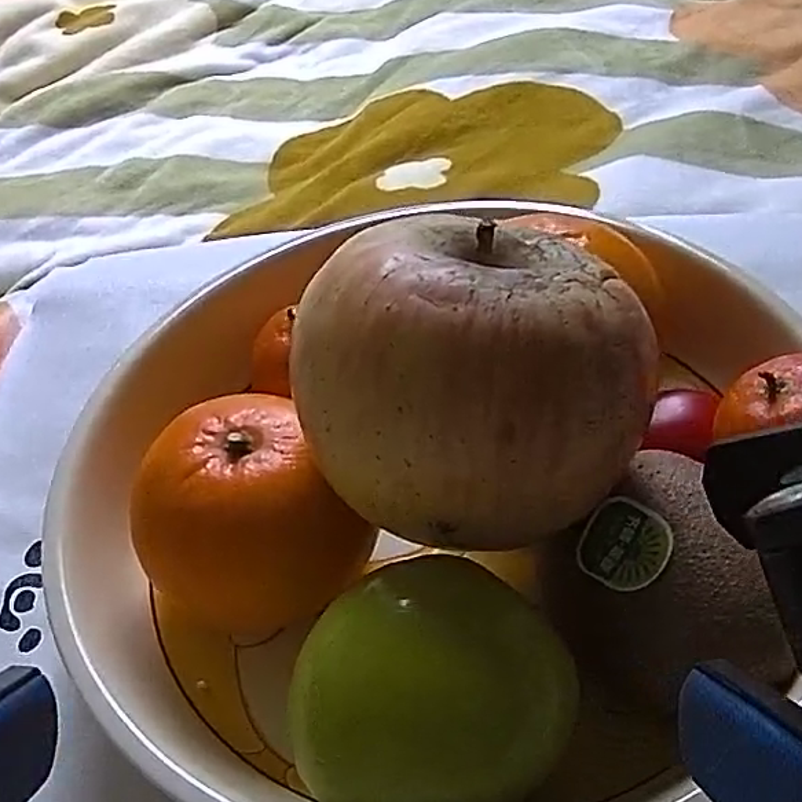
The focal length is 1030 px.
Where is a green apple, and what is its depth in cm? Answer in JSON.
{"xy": [434, 691], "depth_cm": 17.8}
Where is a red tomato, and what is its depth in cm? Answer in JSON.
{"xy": [685, 412], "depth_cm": 24.0}
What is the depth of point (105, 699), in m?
0.201
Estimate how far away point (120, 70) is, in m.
0.866
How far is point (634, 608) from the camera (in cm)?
19.6
